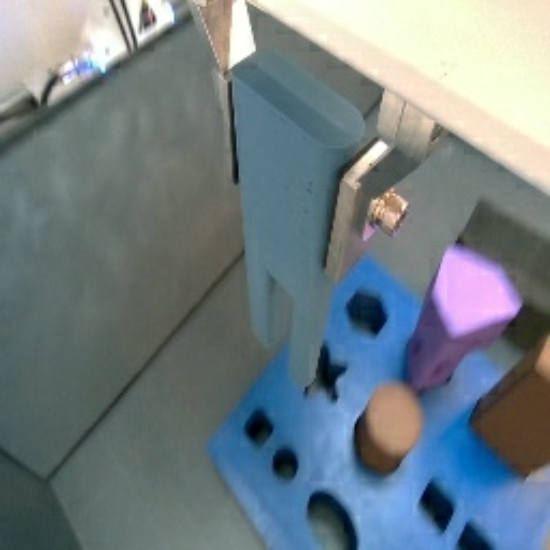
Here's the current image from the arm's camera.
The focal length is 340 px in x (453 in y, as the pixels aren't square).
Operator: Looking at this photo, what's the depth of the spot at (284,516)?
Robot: 0.269 m
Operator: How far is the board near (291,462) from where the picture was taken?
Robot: 0.321 m
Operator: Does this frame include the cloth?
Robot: No
